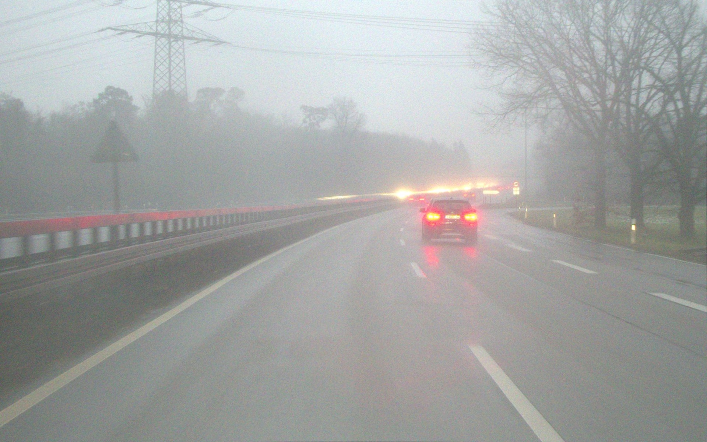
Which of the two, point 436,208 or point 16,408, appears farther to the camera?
point 436,208

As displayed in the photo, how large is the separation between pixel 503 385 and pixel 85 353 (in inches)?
160

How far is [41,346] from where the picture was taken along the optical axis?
1217cm

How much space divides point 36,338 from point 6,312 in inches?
34.1

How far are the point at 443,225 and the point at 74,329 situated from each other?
2965 cm

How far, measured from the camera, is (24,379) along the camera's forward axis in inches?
408

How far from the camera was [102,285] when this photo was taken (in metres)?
19.2

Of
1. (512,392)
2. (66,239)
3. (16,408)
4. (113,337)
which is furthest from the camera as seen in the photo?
(66,239)

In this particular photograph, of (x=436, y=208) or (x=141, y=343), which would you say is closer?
(x=141, y=343)

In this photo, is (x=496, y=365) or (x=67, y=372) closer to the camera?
(x=67, y=372)

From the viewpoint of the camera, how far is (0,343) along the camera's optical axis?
1221cm

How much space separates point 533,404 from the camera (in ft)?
32.0

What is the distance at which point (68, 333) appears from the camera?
536 inches

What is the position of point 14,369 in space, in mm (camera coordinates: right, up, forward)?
(-2840, -1281, 10660)

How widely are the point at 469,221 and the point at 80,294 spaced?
2612cm

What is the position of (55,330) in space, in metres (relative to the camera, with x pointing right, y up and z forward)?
(-3.24, -1.24, 13.81)

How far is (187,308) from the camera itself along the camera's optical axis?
17.5 meters

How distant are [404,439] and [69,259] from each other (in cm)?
937

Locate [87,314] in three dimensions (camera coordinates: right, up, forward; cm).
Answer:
(-319, -117, 1525)

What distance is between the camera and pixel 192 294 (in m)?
19.5

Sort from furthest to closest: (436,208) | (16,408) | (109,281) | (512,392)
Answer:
(436,208) → (109,281) → (512,392) → (16,408)

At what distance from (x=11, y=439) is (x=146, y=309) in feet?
29.2

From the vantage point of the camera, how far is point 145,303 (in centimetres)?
1714
